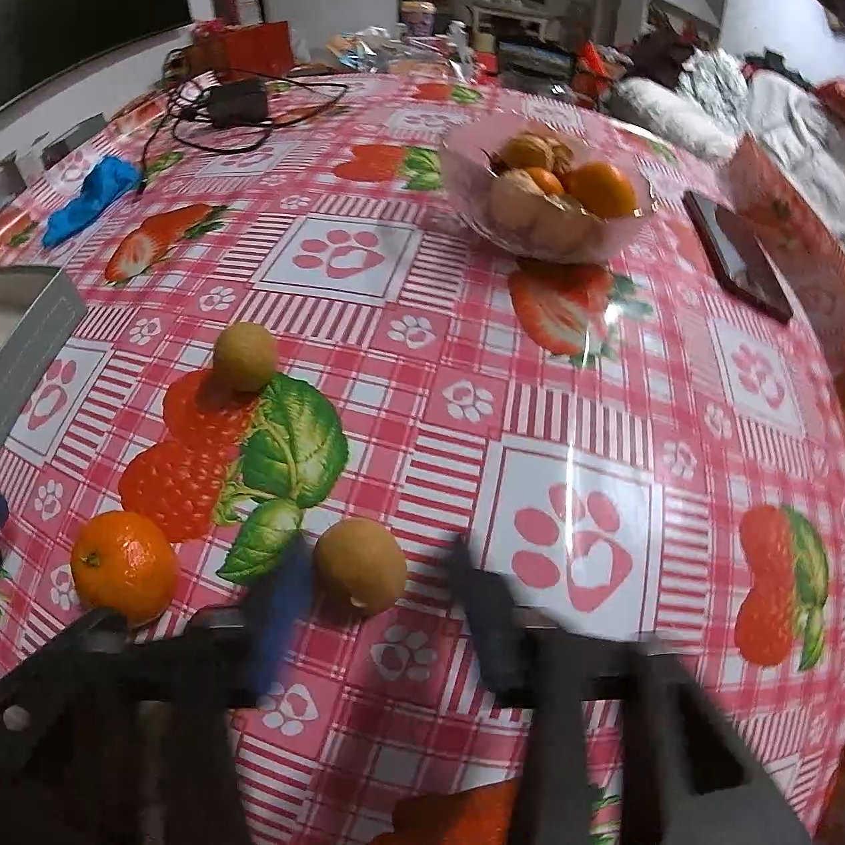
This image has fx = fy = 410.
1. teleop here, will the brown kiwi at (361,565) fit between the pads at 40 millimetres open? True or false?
True.
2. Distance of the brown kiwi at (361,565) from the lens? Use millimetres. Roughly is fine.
103 millimetres.
